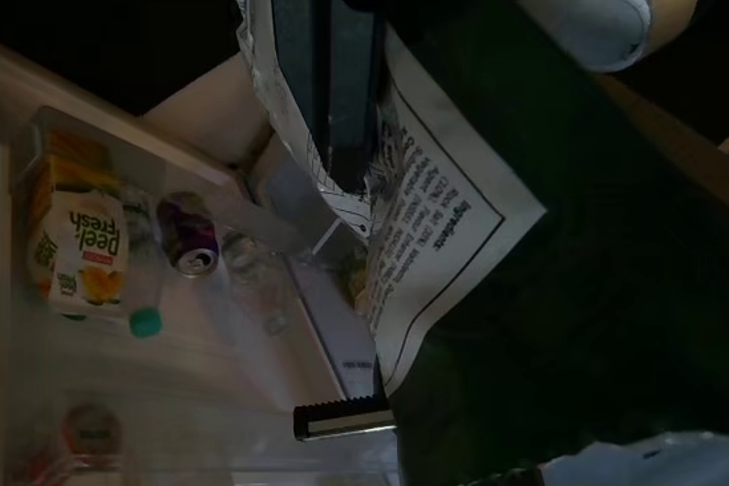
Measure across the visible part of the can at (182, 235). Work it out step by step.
Actual size ≈ 6.7 cm
Endpoints: (162, 239), (214, 229)
Apparent size = √((214 - 162)² + (239 - 229)²) = 53 px
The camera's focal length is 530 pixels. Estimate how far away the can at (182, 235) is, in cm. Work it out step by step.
Distance from the camera = focal length · actual size / apparent size = 530 · 6.7 / 53 = 67.0 cm
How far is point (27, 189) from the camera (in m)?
0.527
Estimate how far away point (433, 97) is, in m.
0.068
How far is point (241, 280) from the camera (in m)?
0.722
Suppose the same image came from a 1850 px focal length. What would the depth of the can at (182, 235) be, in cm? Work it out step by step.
Distance from the camera = focal length · actual size / apparent size = 1850 · 6.7 / 53 = 233.9 cm
